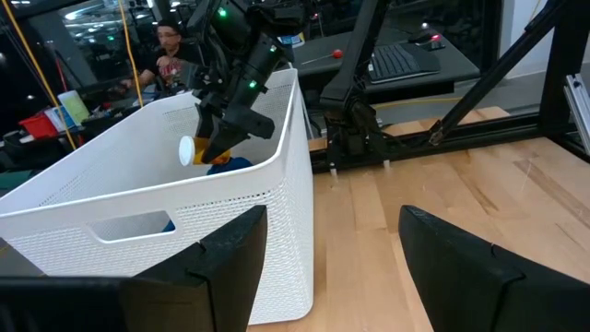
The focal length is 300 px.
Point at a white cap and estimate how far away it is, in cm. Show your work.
Location: (187, 142)
Opposite edges: (187, 136), (187, 165)
Size in the image = 165 - 136 = 29 px
Actual size ~ 4.6 cm
Depth = focal length * actual size / size in the image = 300 * 4.6 / 29 = 47.6 cm
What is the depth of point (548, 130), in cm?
54.7
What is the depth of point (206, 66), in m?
0.408
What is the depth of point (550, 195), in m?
0.426
